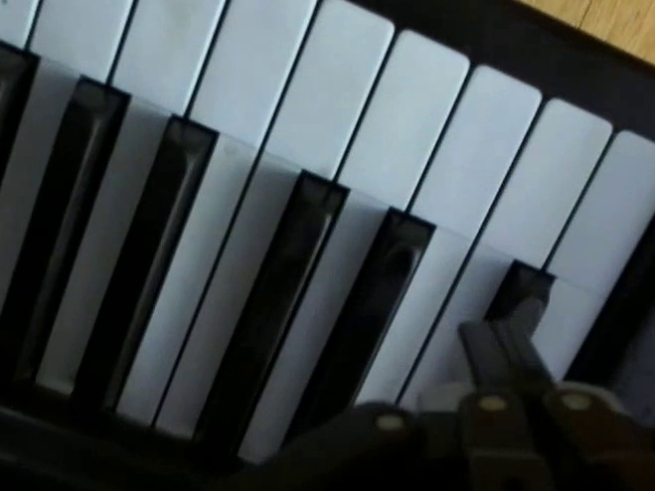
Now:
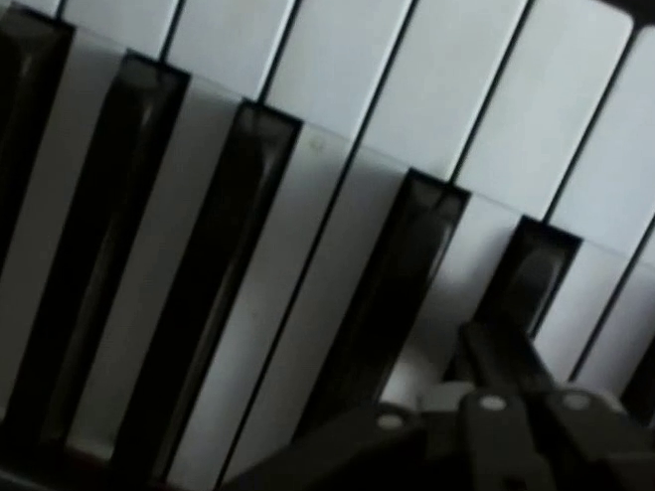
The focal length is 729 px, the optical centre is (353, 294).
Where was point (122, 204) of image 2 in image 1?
[78, 195]
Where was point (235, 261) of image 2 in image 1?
[166, 241]
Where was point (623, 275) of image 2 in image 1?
[468, 254]
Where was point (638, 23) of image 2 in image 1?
[473, 63]
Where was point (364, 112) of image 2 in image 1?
[266, 127]
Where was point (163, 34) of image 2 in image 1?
[109, 64]
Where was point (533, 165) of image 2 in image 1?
[396, 169]
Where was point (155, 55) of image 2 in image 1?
[103, 80]
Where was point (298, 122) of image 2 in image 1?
[215, 133]
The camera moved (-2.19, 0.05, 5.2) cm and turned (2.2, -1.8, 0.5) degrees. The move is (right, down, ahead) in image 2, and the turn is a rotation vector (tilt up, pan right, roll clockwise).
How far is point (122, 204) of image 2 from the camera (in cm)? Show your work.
In image 1: (78, 195)
Lens distortion: small
Without the rotation = (78, 195) rotated by (-2.2, 1.8, -0.5) degrees = (104, 227)
Parallax in y = 227 - 204 = 23 px
Pixels from centre = 227 - 294 = -67 px
Depth = (focal length × move down - pixels from centre × move ahead) / parallax = (729 × 0.05 - (-67) × 5.2) / 23 = (36.45 - (-348.4)) / 23 = 384.85 / 23 = 16.7 cm
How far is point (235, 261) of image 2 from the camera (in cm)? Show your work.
In image 1: (166, 241)
Lens distortion: small
Without the rotation = (166, 241) rotated by (-2.2, 1.8, -0.5) degrees = (190, 271)
Parallax in x = 190 - 235 = -45 px
Pixels from centre = 190 - 353 = -163 px
Depth = (focal length × move right - pixels from centre × move ahead) / parallax = (729 × (-2.19) - (-163) × 5.2) / (-45) = (-1596.51 - (-847.6)) / (-45) = -748.91 / (-45) = 16.6 cm
